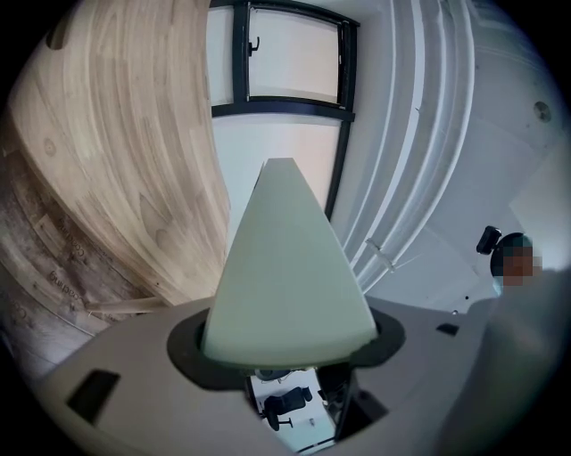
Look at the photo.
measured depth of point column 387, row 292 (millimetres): 2226
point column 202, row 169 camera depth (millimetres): 387
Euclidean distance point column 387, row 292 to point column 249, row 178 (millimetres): 3175
